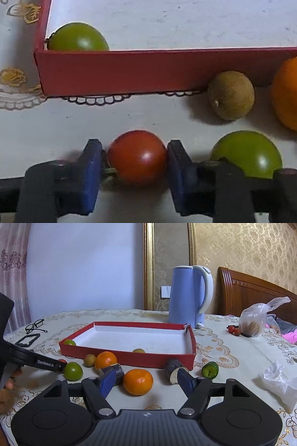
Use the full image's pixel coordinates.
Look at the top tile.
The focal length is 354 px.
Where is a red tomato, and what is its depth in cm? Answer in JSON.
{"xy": [137, 156], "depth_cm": 13.6}
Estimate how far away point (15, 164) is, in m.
0.163
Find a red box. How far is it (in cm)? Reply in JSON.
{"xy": [240, 60], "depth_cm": 19.0}
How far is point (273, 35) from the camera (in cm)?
25.5
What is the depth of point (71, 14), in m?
0.265
